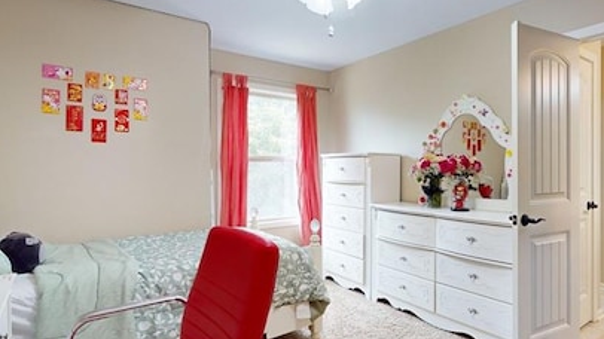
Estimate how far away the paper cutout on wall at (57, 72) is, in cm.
273.0
